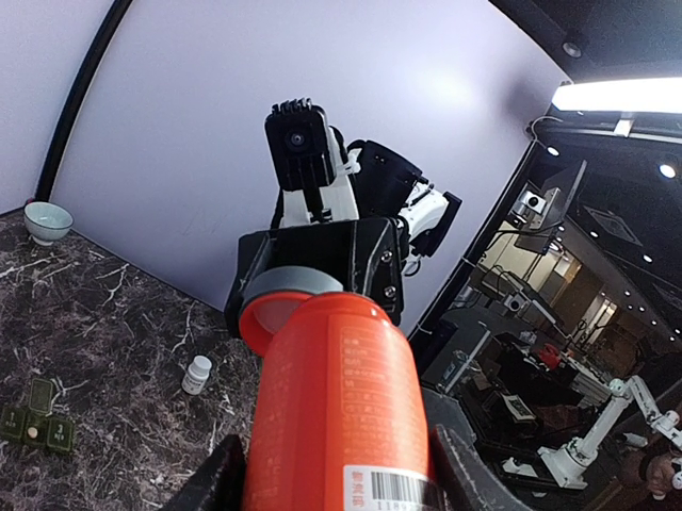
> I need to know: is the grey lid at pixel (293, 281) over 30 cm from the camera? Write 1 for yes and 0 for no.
0
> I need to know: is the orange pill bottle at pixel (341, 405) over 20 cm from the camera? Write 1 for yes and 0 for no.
0
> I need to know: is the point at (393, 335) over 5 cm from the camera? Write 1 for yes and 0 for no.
1
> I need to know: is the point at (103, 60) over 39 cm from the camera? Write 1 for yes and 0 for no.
1
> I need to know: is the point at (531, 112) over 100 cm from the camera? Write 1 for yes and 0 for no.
0
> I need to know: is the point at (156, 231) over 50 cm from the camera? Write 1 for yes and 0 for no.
1
